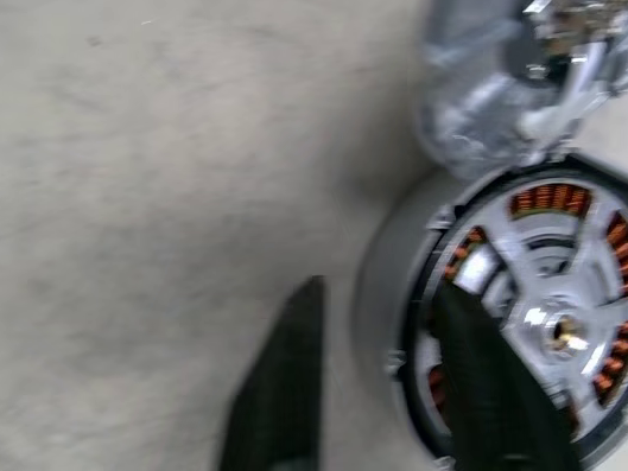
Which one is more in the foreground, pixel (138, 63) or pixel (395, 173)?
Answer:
Pixel (138, 63)
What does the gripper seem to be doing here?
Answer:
It seems to be reaching to grasp the round motor part by its edge.
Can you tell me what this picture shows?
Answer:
A dark two-fingered gripper reaches toward a round, spoked metal motor part with copper windings, with another grey metal part beside it on a pale grey surface.
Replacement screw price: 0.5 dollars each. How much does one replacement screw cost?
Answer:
One replacement screw costs 0.5 dollars.
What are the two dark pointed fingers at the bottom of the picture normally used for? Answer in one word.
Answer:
Gripping
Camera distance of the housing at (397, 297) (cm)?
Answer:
10.5 cm
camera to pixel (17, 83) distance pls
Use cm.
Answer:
8.9 cm
